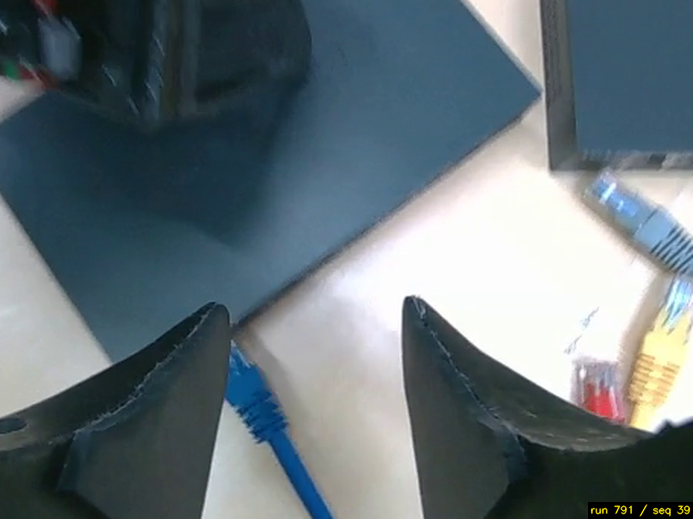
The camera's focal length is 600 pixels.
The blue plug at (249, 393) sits 18.9 cm from the camera.
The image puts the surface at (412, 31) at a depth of 19.6 cm.
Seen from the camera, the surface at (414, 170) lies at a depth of 19.0 cm.
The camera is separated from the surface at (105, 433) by 7.2 cm.
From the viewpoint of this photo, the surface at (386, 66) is 19.4 cm away.
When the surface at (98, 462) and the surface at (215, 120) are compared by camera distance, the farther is the surface at (215, 120).
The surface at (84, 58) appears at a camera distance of 11.5 cm.
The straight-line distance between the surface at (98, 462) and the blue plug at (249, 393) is 12.2 cm.
